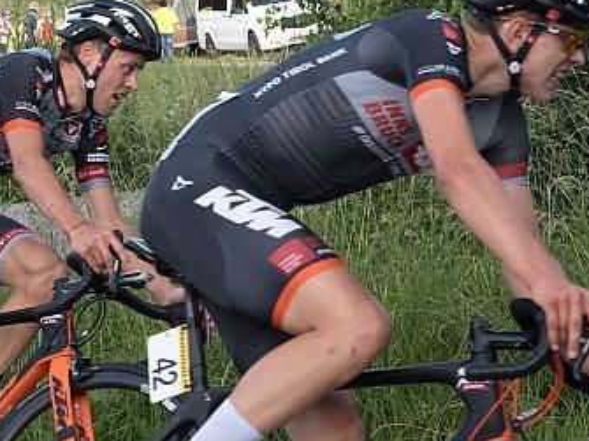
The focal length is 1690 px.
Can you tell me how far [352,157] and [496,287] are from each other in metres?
3.07

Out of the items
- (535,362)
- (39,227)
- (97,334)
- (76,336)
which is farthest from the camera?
(39,227)

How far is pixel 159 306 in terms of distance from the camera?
4.63 meters

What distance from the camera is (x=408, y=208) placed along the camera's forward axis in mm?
8628

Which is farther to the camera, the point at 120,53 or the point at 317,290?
the point at 120,53

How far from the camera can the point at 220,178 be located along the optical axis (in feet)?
13.0

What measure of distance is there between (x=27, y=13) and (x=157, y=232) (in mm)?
13025

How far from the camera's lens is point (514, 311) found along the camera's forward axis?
11.8ft

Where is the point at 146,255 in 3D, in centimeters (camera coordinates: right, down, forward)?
(-38, 9, 432)

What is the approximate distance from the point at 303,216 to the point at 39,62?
3382mm

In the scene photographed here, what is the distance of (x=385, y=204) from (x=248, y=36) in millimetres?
6669

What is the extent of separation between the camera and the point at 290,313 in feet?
12.1

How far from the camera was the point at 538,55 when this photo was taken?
3825mm

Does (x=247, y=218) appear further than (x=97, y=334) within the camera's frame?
No

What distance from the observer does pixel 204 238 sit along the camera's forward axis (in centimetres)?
389

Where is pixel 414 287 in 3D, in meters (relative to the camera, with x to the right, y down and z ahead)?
(0.49, 0.27, 6.99)

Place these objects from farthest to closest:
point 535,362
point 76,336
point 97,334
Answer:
point 97,334 > point 76,336 > point 535,362

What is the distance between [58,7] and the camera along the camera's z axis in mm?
18144

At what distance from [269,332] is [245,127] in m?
0.49

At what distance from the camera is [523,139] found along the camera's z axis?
4.15 metres

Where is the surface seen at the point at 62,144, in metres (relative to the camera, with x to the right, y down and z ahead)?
(-0.73, -0.24, 5.30)

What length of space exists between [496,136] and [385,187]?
5.05 m

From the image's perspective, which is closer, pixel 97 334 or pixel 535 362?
pixel 535 362
